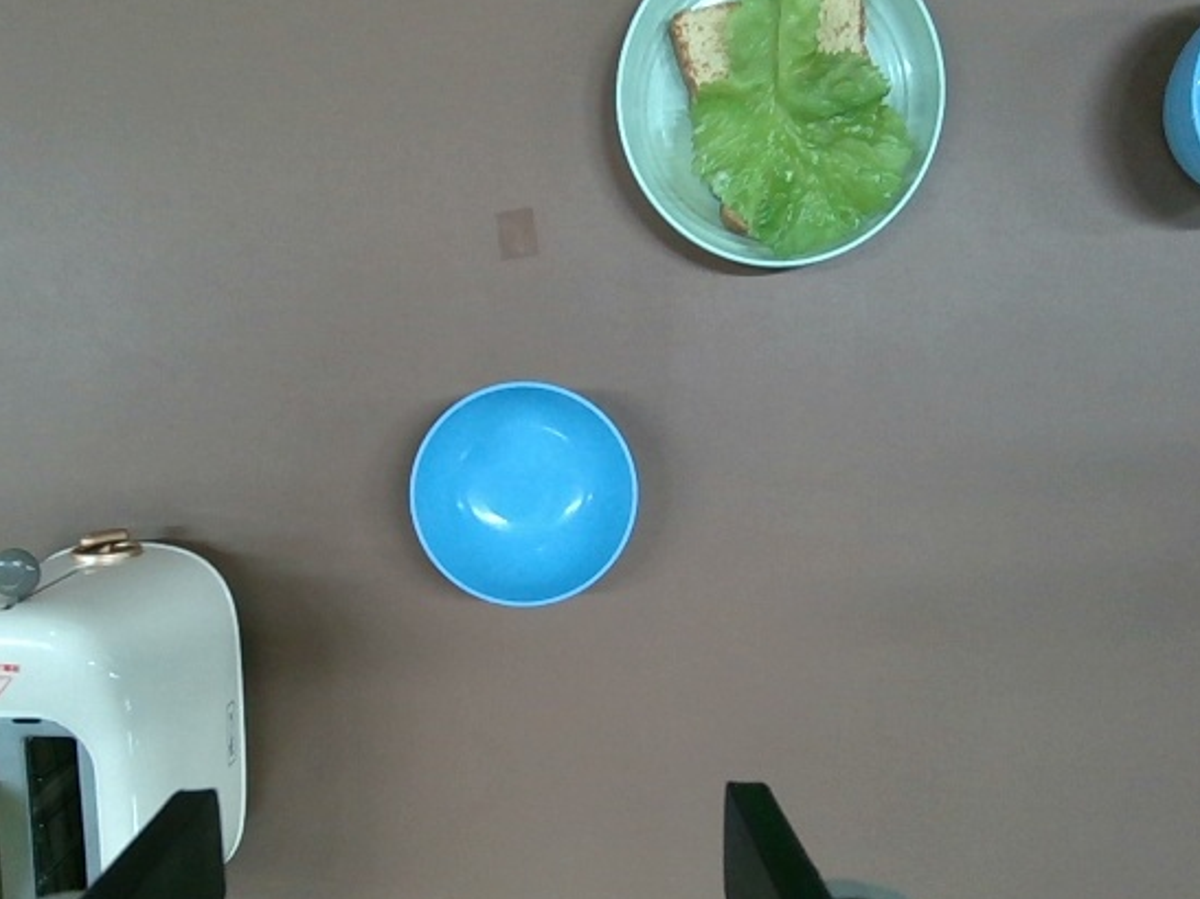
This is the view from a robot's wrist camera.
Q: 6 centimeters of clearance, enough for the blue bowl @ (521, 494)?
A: No
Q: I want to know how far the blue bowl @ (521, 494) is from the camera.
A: About 54.7 centimeters from the camera.
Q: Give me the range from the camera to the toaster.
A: It's about 40.7 centimeters away.
